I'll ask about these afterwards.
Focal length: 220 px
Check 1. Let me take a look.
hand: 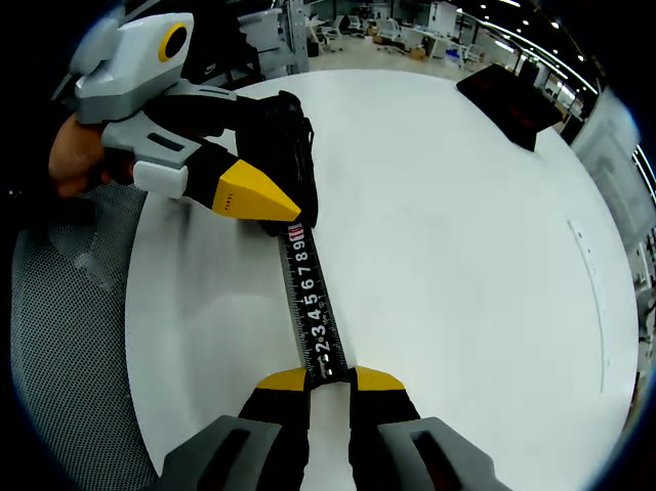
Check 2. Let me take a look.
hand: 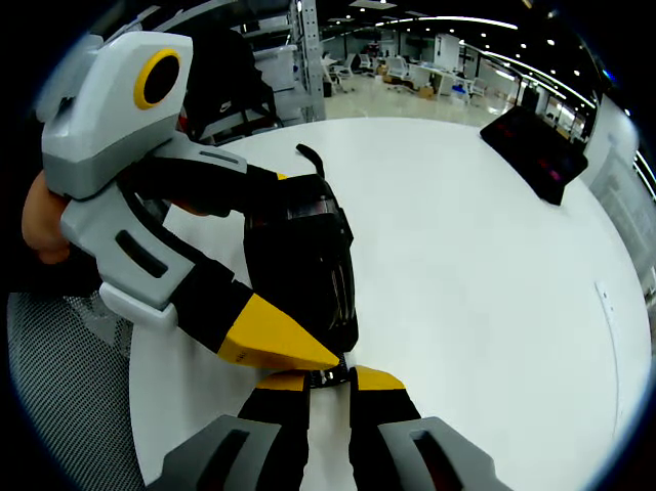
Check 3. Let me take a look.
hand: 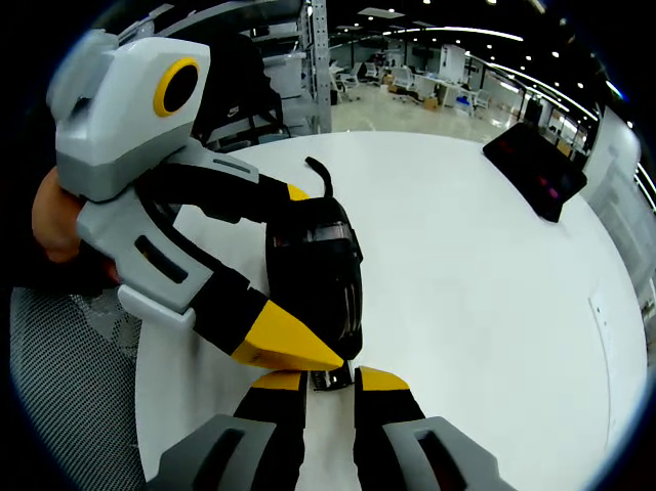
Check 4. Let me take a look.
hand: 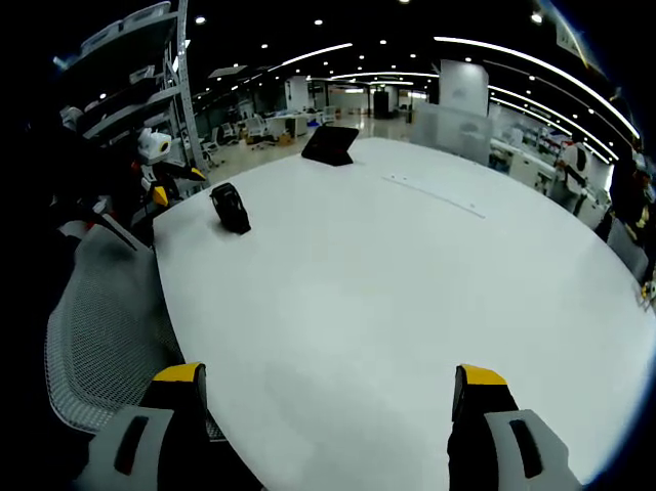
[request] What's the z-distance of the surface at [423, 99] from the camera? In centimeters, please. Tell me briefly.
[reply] Around 411.4 cm.
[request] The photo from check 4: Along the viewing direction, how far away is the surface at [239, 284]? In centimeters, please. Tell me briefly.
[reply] Estimated at 28.8 cm.
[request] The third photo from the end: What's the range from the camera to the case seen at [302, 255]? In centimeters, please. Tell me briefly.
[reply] The camera is 8.7 cm from the case seen at [302, 255].
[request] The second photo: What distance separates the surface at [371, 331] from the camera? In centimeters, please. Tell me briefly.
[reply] Approximately 14.3 cm.
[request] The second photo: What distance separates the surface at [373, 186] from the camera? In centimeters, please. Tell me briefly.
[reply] Depth: 23.1 cm.
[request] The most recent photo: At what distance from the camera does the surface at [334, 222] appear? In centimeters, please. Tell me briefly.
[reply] Close to 38.3 cm.
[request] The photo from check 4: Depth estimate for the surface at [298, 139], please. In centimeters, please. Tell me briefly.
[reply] 414.5 cm or so.
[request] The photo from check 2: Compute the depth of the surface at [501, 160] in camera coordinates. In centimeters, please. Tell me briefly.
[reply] Estimated at 27.3 cm.
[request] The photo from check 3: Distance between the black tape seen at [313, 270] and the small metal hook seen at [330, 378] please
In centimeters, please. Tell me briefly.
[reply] About 8.1 cm.
